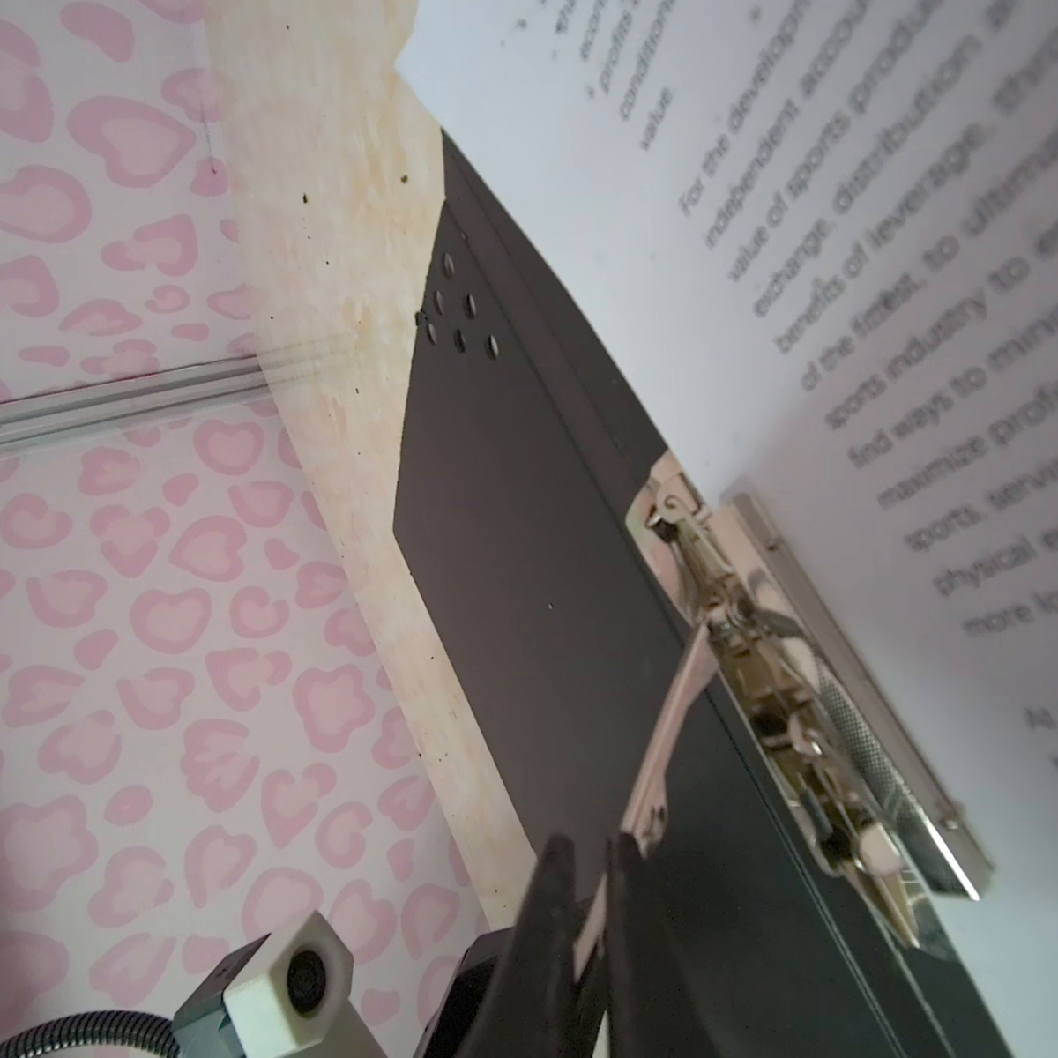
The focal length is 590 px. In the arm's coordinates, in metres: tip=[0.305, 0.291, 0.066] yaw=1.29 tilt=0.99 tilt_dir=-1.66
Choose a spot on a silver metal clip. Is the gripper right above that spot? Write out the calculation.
Silver metal clip: pixel (800, 697)
Going straight down, the gripper lands at: (772, 727)
Offset right in the image ~ 0.004 m
Offset up in the image ~ 0.012 m
Image right, in the arm's axes = (cos(yaw), sin(yaw)) = (cos(1.29), sin(1.29)) = (0.277, 0.961)
Image up, in the arm's axes = (-sin(yaw), cos(yaw)) = (-0.961, 0.277)
Move = offset right * image right + offset up * image up = 0.004 * (0.277, 0.961) + 0.012 * (-0.961, 0.277) = (-0.010, 0.007) m
Target = tip + move = (0.305, 0.291) + (-0.010, 0.007) = (0.295, 0.298) m
Distance to move = sqrt((-0.010)**2 + 0.007**2) = 0.012 m
Lined up (within 0.02 m)? 0.012 < 0.02, so yes
